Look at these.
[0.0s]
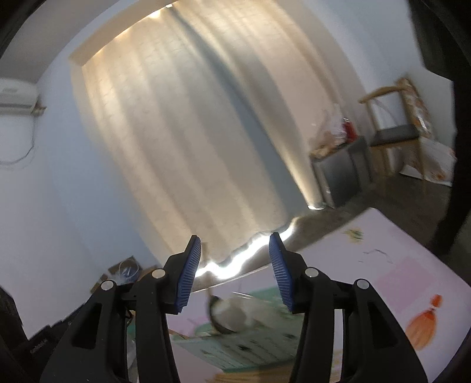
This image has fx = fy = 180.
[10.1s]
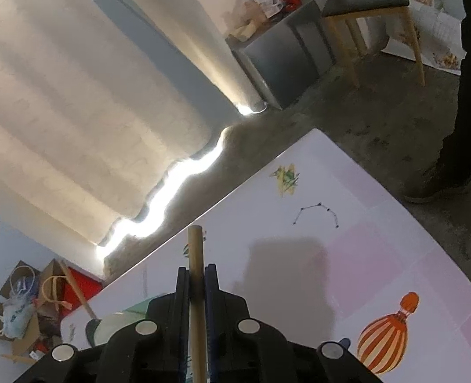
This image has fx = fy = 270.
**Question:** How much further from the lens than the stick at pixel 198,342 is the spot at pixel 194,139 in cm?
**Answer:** 134.7 cm

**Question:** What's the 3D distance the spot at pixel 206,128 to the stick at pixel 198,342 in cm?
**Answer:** 141.1 cm

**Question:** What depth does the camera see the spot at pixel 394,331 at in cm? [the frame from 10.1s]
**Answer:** 20.8 cm

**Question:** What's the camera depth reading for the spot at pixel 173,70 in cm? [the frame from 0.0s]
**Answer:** 111.2 cm

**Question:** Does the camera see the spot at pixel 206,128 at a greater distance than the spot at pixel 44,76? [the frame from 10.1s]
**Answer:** Yes

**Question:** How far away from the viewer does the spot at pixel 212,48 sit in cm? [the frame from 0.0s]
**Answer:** 111.1 cm

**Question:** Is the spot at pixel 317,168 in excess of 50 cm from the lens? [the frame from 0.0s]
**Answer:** Yes

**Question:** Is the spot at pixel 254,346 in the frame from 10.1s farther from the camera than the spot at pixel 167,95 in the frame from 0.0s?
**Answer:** No

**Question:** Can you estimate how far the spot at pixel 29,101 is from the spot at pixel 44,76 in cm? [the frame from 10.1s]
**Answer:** 13.5 cm

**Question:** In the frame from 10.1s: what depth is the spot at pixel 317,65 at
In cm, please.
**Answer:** 130.3 cm

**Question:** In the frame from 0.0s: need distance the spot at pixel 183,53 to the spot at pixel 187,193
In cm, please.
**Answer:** 113.6 cm

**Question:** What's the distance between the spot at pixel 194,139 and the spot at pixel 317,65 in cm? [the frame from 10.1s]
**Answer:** 79.2 cm

